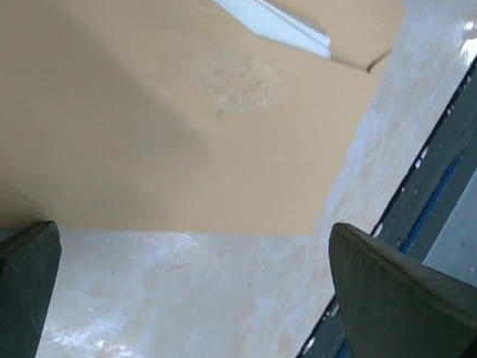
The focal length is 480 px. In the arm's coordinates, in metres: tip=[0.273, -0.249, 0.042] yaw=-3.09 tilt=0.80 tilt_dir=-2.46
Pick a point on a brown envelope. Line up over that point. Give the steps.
Brown envelope: at (88, 105)
Spot straight below the gripper: (132, 200)
Error right in the picture ≈ -0.015 m
Error up in the picture ≈ 0.039 m
Picture right, in the arm's axes = (cos(yaw), sin(yaw)) = (cos(-3.09), sin(-3.09)) = (-0.999, -0.052)
Picture up, in the arm's axes = (-sin(yaw), cos(yaw)) = (0.052, -0.999)
Move = error right × picture right + error up × picture up = -0.015 × (-0.999, -0.052) + 0.039 × (0.052, -0.999) = (0.017, -0.038) m
Goal = tip + move = (0.273, -0.249) + (0.017, -0.038) = (0.290, -0.287) m
Distance to move = √(0.017² + (-0.038)²) = 0.042 m
Already lined up (within 0.02 m)? 0.042 ≥ 0.02, so no
